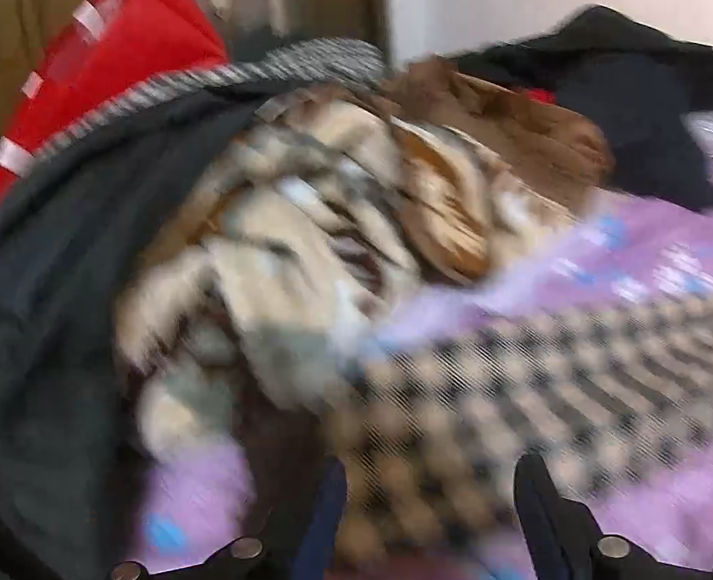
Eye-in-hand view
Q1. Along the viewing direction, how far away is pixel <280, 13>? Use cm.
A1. 75.8 centimetres

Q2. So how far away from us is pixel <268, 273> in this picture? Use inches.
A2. 9.8 inches

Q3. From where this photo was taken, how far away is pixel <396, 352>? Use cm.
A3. 22.2 centimetres

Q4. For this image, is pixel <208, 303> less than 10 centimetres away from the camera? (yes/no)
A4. No

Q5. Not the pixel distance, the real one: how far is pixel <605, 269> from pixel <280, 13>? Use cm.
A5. 81.7 centimetres

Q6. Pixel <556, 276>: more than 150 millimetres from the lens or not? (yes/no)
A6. Yes

